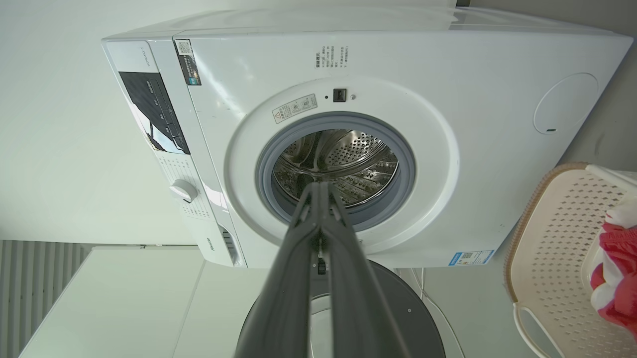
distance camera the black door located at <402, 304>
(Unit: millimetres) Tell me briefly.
Its depth is about 577 millimeters.
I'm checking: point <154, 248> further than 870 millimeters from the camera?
Yes
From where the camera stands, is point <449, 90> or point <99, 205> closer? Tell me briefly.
Should be point <449, 90>.
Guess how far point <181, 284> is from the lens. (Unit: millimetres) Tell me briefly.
It's 1300 millimeters away.
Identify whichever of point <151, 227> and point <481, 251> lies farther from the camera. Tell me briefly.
Point <151, 227> is further away.
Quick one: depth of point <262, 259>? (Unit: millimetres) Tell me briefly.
682 millimeters.
